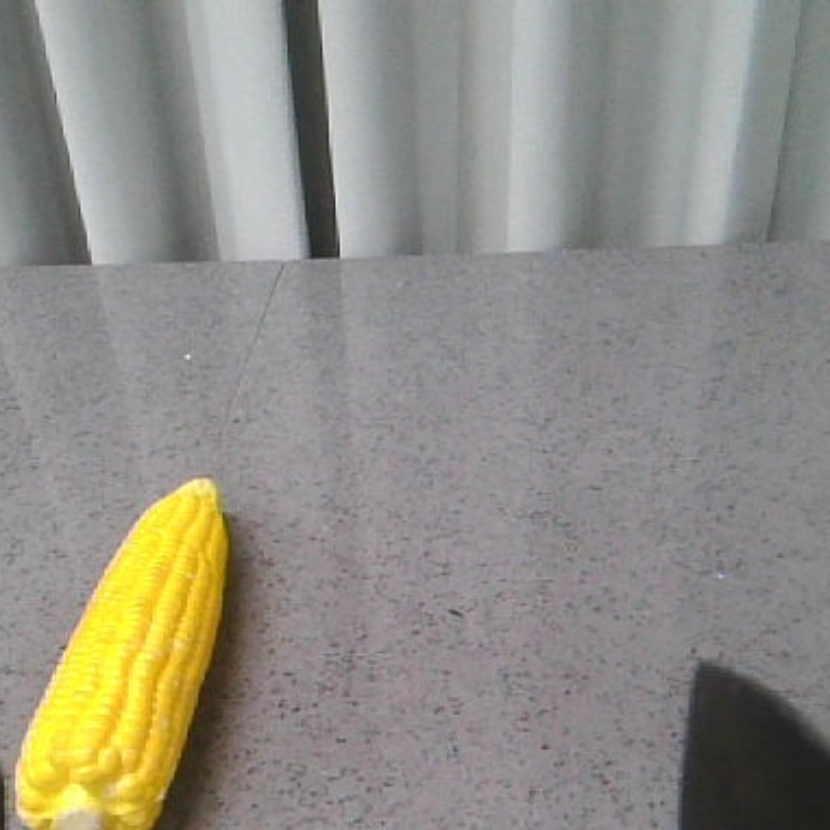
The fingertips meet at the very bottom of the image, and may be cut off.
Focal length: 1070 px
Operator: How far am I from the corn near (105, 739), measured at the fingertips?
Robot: The gap is 21.8cm.
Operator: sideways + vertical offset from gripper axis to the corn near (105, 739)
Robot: The gripper should go 7.1cm to the left and 10.9cm down.
